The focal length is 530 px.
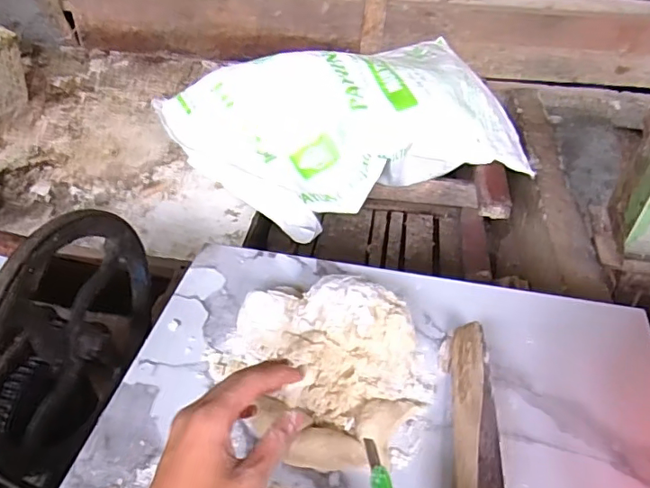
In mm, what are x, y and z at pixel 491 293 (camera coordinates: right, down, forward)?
(177, 52, 569)

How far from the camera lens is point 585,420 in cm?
47.1

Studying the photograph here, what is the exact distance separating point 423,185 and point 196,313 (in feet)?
2.286

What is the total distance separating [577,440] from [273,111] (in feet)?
2.560

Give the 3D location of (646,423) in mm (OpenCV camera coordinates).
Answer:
(282, 157, 467)

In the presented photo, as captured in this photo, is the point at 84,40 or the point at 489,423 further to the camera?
the point at 84,40

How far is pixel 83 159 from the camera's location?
1.126 meters

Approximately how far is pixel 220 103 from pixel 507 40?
867mm

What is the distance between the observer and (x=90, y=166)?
1109 mm

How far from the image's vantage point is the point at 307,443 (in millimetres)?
436

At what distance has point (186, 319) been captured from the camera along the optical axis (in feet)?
1.796

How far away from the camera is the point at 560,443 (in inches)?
17.83

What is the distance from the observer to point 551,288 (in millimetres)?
963

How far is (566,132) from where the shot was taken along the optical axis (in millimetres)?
1521

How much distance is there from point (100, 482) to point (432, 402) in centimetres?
28.4

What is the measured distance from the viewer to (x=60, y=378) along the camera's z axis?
512mm

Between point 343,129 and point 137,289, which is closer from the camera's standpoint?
point 137,289

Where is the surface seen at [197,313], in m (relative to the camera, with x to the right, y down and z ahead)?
(-0.132, 0.072, 0.554)

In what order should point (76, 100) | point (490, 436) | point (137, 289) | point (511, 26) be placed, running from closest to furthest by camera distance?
point (490, 436) → point (137, 289) → point (76, 100) → point (511, 26)

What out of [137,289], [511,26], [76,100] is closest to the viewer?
[137,289]

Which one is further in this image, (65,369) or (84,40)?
(84,40)

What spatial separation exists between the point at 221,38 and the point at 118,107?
0.381 meters

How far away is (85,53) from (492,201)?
3.995 feet
